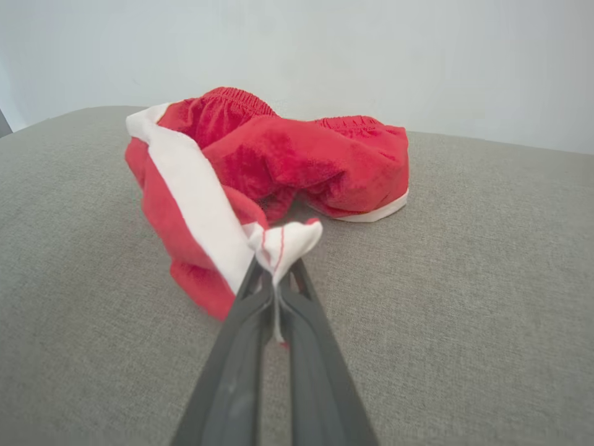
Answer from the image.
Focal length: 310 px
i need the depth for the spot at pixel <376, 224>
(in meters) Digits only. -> 0.23
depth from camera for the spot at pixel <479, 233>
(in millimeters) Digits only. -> 225
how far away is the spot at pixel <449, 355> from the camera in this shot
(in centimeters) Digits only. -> 15
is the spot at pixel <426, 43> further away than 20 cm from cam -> yes
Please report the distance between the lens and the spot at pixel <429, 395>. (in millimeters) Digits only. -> 140
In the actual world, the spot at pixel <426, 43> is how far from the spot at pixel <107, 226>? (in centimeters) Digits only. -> 55
